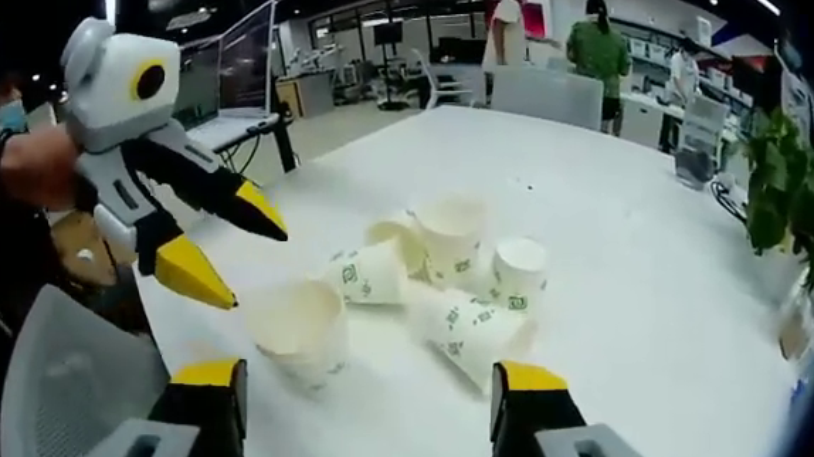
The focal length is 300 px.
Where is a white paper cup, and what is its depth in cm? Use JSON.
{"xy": [368, 274], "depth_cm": 29.5}
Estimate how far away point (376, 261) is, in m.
0.295
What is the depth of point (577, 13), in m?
2.642
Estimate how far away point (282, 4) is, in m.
4.563
